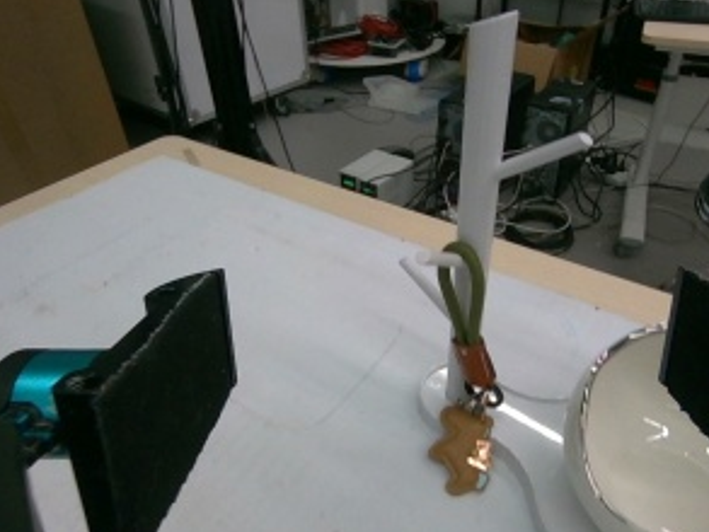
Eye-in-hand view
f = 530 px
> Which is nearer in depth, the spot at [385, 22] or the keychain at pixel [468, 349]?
The keychain at pixel [468, 349], it seems.
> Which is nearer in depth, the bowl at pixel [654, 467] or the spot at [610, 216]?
The bowl at pixel [654, 467], it seems.
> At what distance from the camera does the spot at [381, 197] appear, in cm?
Close to 167 cm.
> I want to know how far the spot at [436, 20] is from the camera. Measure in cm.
That's 301 cm.
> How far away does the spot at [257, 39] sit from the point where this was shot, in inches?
Looks like 95 in.
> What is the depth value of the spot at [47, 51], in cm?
173 cm, roughly.
